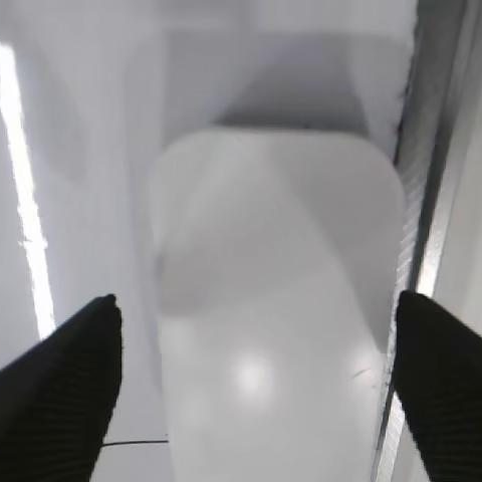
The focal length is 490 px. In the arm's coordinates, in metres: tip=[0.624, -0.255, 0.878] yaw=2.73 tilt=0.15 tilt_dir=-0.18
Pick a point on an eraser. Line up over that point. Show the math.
Eraser: at (268, 222)
Going straight down, the gripper lands at: (258, 314)
Offset right in the picture: about 0.002 m
Offset up in the picture: about 0.025 m
Picture right, in the arm's axes = (cos(yaw), sin(yaw)) = (cos(2.73), sin(2.73)) = (-0.916, 0.400)
Picture up, in the arm's axes = (-sin(yaw), cos(yaw)) = (-0.400, -0.916)
Move = offset right * picture right + offset up * picture up = 0.002 * (-0.916, 0.400) + 0.025 * (-0.400, -0.916) = (-0.012, -0.022) m
New position = tip + move = (0.624, -0.255) + (-0.012, -0.022) = (0.612, -0.277) m
Length of the move = sqrt((-0.012)^2 + (-0.022)^2) = 0.025 m
Already lined up (within 0.02 m)? 0.025 >= 0.02, so no
